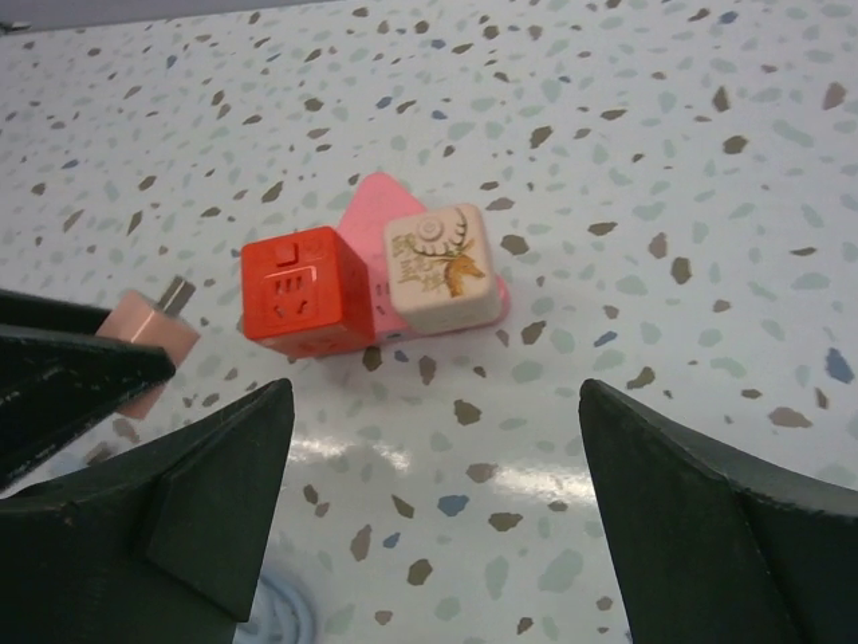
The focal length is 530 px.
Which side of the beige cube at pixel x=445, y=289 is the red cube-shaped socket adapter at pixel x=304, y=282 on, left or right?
Left.
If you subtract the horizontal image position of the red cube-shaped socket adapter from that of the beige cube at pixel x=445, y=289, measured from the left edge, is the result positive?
Yes.
